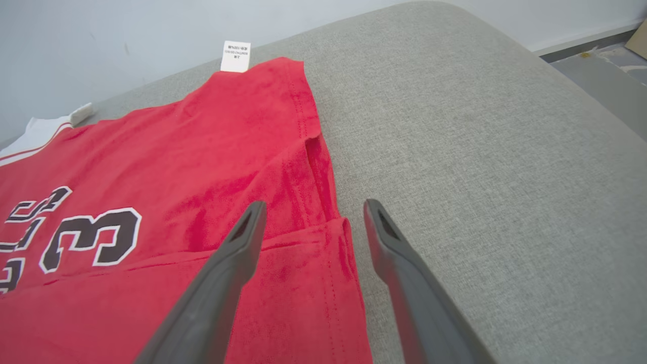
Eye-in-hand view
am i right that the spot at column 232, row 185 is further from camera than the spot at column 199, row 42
No
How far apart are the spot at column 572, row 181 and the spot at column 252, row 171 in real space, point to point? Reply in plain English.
Approximately 22.6 cm.
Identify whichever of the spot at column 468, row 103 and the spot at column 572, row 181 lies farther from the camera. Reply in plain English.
The spot at column 468, row 103 is further away.
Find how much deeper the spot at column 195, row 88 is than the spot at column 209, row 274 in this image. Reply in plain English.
Around 19.4 cm, I think.
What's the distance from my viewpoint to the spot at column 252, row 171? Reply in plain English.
Maybe 19.0 cm.
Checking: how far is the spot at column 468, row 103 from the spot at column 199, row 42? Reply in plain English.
It comes to 44.0 cm.
